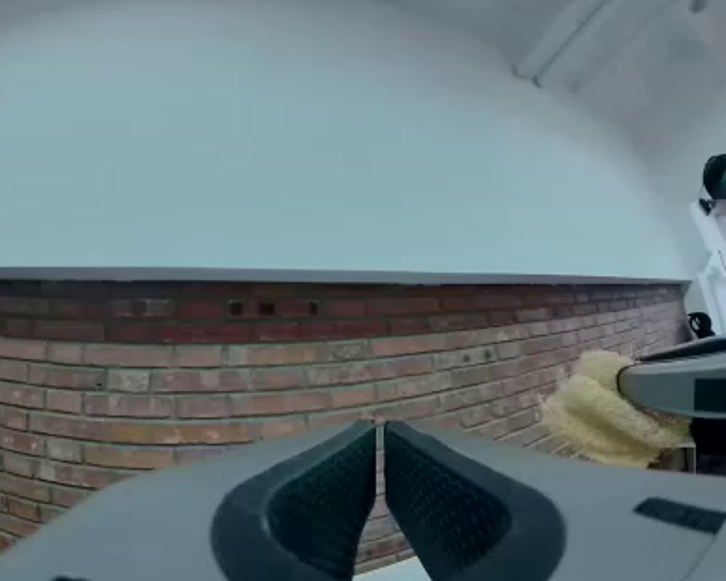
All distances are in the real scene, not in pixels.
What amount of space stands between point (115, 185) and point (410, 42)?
52.95 inches

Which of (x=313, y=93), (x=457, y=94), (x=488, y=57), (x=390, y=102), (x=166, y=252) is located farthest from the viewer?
(x=488, y=57)

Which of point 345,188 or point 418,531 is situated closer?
point 418,531

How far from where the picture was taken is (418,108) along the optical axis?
896mm

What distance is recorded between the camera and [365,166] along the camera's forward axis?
734 millimetres

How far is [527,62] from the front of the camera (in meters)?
1.348

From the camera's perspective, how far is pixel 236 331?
64.5 cm

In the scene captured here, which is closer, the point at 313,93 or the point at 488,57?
the point at 313,93

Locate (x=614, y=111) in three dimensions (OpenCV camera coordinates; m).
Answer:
(2.248, -1.606, 1.753)

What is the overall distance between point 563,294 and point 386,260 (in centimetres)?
88.6

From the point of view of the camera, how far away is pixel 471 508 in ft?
0.203

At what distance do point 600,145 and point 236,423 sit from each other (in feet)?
8.297

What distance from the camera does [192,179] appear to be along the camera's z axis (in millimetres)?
573

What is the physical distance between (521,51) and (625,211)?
1256 mm

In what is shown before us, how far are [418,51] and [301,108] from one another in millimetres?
783

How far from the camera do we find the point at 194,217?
0.553m

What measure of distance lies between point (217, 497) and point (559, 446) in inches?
46.25

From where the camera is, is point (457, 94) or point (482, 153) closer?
point (482, 153)

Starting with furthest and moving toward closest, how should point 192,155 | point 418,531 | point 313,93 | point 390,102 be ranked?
point 390,102 > point 313,93 > point 192,155 > point 418,531

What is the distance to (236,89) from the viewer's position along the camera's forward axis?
2.240ft

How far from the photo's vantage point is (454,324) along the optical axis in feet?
2.740

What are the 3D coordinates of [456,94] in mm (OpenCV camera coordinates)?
(387, -825, 1013)

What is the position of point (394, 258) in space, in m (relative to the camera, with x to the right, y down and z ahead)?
(0.074, -0.077, 0.675)
